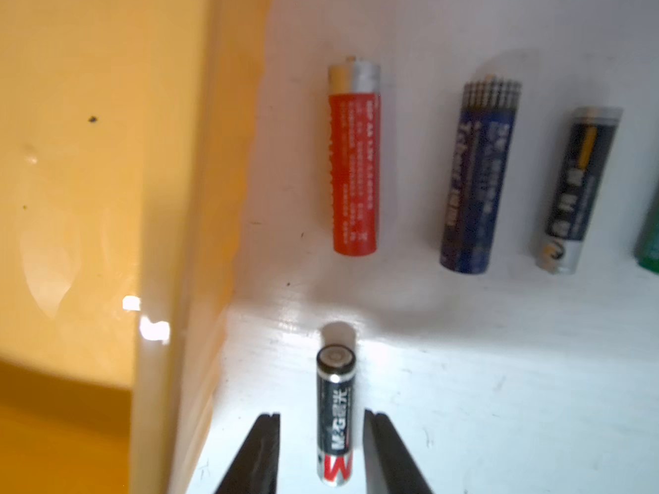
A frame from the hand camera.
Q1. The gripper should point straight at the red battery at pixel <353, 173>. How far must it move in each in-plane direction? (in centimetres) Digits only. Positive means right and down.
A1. [0.9, -6.4]

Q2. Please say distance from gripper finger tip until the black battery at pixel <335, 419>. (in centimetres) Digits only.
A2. 1.7

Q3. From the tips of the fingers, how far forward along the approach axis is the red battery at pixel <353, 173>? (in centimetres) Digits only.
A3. 2.3

